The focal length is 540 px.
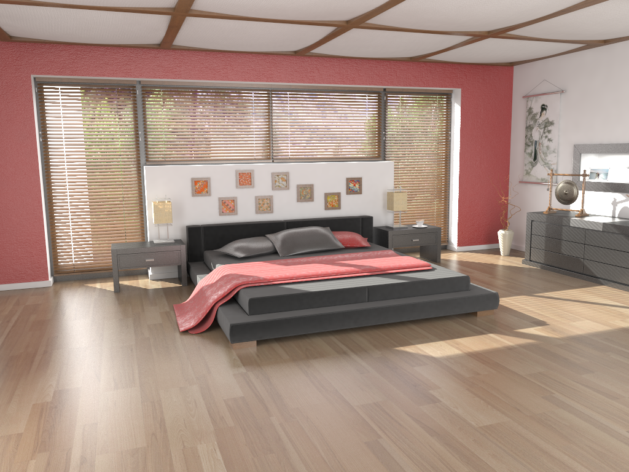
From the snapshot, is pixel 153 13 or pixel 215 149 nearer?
pixel 153 13

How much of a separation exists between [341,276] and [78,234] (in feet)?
10.1

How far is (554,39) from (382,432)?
4.36m

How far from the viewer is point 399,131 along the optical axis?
6.90 metres

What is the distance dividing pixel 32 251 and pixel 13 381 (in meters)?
2.61

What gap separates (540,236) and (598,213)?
2.18 ft

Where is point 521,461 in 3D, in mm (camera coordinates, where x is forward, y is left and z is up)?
(2324, -885, -961)

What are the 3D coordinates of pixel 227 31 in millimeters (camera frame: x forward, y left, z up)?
(4604, 735, 1731)

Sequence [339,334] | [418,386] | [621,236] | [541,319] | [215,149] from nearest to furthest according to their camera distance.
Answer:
1. [418,386]
2. [339,334]
3. [541,319]
4. [621,236]
5. [215,149]

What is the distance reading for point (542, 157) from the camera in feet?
22.1

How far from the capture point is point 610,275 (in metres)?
5.26

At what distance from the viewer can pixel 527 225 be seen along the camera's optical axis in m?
6.29

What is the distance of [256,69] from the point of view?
6.00 metres

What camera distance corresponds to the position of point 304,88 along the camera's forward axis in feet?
20.9

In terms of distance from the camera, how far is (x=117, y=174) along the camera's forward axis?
5830 mm

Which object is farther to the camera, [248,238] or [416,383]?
[248,238]

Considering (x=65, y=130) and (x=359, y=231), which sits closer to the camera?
(x=65, y=130)

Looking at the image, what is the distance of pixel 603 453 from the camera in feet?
7.78

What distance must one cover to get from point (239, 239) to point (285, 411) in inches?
113

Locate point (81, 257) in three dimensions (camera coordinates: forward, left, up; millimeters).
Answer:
(5825, 2493, -227)

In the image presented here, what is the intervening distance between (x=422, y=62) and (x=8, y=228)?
16.3 feet

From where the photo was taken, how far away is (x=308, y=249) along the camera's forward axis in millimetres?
5467

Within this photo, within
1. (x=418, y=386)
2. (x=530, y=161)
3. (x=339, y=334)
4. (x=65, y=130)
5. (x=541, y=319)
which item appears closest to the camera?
(x=418, y=386)
